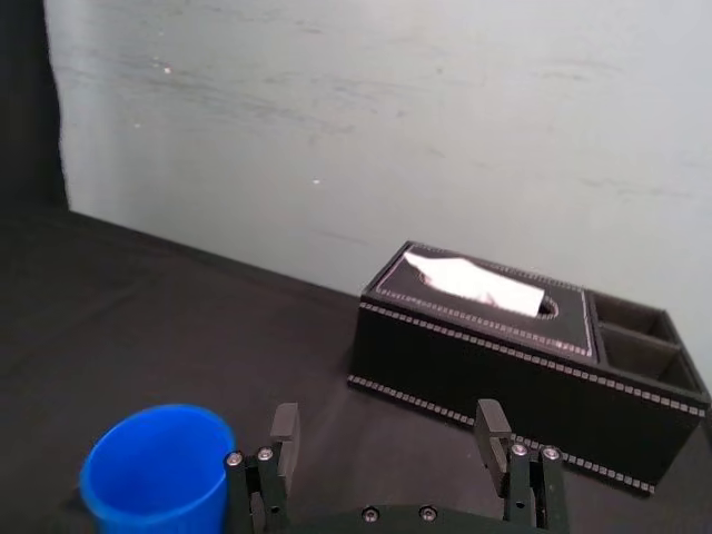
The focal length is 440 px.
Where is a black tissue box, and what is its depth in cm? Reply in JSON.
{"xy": [592, 377], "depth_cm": 29.1}
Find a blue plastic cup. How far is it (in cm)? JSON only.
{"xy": [151, 478], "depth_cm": 23.5}
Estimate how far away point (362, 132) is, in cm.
70.8
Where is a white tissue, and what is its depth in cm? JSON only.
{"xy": [456, 277], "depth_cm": 36.7}
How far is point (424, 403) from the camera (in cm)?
35.5
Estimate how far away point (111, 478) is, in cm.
21.0
